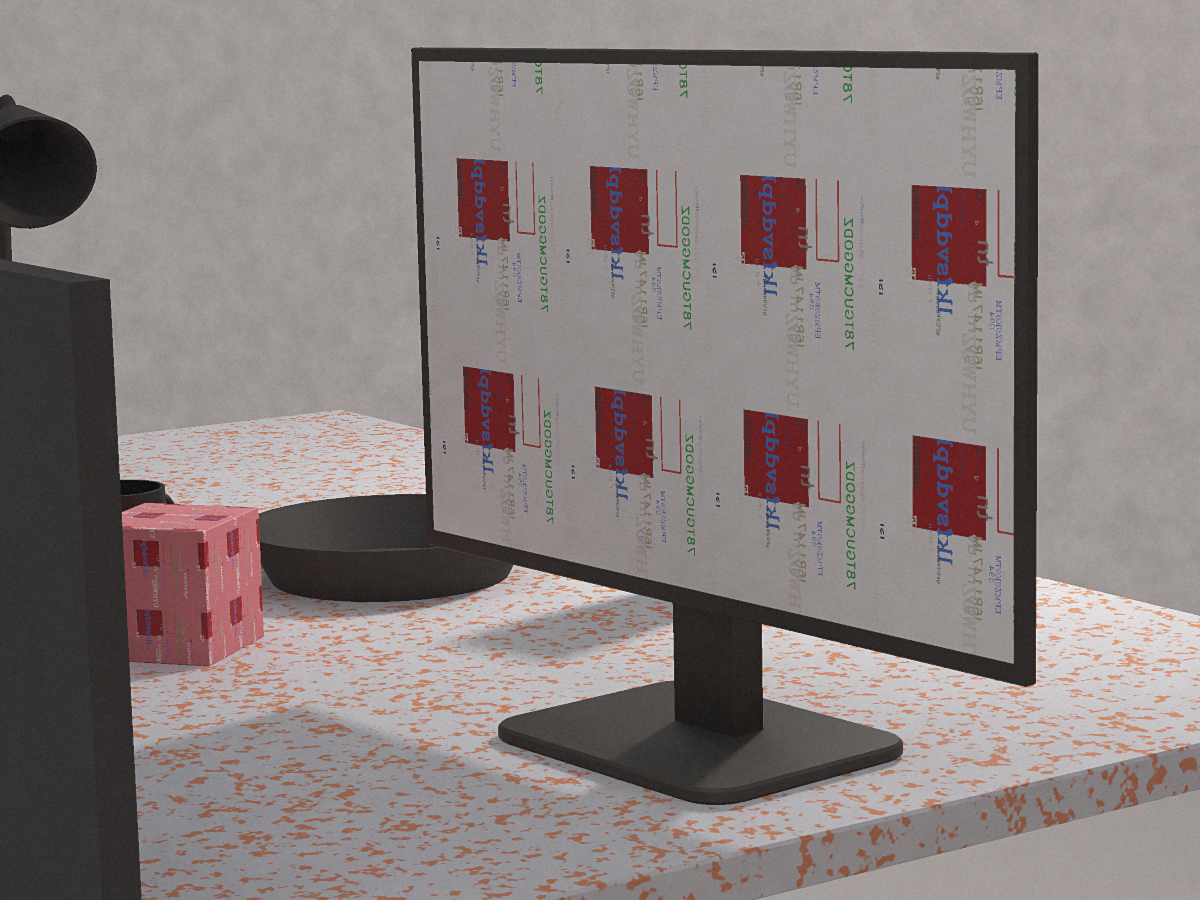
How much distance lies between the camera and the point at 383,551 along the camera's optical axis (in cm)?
212.8

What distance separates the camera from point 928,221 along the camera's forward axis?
1522mm

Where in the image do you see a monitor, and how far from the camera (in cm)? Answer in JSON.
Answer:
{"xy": [737, 371], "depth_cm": 165.7}

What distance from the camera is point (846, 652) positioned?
1966 mm

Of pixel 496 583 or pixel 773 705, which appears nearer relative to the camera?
pixel 773 705

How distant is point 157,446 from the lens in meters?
2.915

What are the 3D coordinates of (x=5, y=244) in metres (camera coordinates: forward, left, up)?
(2.625, 0.560, 0.194)

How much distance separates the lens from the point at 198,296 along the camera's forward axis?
5.438 metres

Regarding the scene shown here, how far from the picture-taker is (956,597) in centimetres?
154.0

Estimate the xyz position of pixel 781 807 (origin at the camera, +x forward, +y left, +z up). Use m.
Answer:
(1.604, -0.105, -0.206)

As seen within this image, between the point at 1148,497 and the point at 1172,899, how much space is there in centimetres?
87.1

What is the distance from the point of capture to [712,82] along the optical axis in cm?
164.3

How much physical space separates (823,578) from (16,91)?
13.702ft

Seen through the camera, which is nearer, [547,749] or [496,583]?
[547,749]

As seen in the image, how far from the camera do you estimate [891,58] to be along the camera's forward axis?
5.015 feet

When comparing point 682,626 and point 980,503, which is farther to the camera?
point 682,626

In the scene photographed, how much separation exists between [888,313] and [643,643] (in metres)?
0.517

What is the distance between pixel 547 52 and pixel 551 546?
0.320 metres
